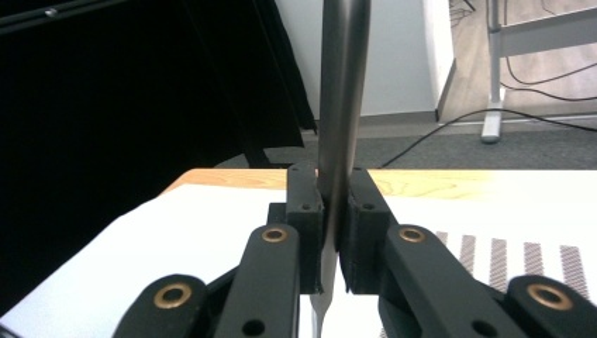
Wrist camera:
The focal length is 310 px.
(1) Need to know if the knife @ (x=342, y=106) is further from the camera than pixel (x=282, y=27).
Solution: No
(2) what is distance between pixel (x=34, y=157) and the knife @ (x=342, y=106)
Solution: 1301 mm
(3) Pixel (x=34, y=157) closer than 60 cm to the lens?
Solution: No
